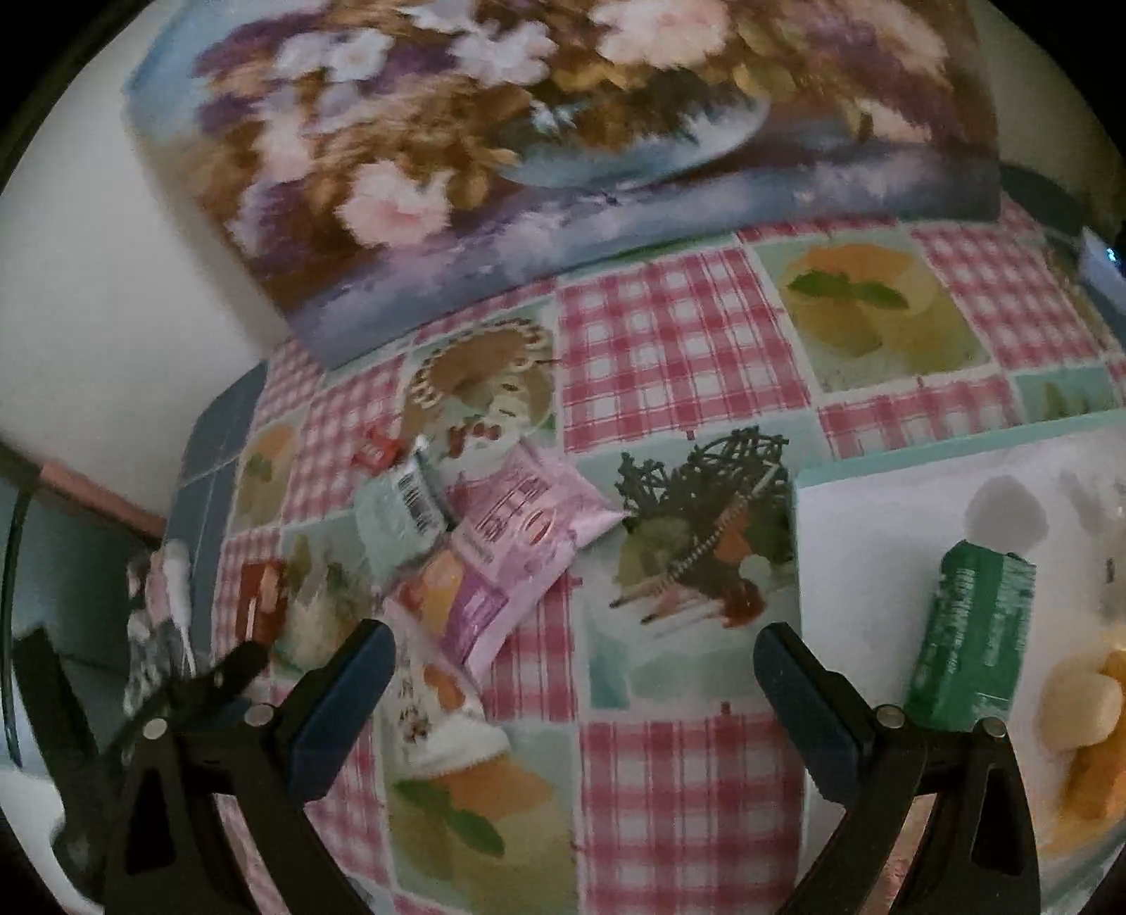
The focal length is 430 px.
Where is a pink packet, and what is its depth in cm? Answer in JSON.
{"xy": [518, 538], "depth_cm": 16.6}
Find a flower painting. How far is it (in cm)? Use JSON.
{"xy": [385, 160], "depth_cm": 19.4}
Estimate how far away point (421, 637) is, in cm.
17.5
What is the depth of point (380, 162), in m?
0.20
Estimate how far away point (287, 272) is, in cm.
25.5
